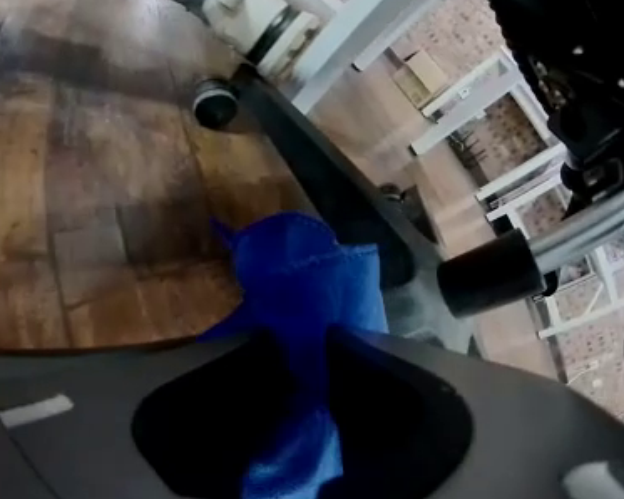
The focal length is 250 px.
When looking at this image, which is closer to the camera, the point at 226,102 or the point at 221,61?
the point at 226,102

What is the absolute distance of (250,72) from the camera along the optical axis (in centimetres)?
26.2

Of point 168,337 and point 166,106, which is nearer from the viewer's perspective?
point 168,337

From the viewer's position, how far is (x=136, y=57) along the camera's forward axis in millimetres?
264

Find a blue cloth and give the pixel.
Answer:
[300, 275]

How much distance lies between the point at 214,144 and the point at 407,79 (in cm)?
182.5

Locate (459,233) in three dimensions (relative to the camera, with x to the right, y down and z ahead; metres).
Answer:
(0.577, -0.047, 0.921)

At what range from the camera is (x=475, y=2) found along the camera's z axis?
4.610ft

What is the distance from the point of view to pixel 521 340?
1074 millimetres

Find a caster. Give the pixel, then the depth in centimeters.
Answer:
(211, 104), 28.6 centimeters

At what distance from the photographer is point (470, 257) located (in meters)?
0.191

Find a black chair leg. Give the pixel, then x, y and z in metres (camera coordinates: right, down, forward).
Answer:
(328, 174), at (0.015, -0.066, 0.219)

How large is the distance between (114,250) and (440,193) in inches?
42.59

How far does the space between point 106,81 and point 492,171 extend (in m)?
2.531

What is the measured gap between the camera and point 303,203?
0.393 meters

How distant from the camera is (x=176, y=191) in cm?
25.9

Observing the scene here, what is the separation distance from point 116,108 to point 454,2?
2.953 metres

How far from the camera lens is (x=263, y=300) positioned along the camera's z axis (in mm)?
104

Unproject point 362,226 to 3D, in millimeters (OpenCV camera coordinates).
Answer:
(42, -18, 209)

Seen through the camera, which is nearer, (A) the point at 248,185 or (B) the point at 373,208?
(B) the point at 373,208
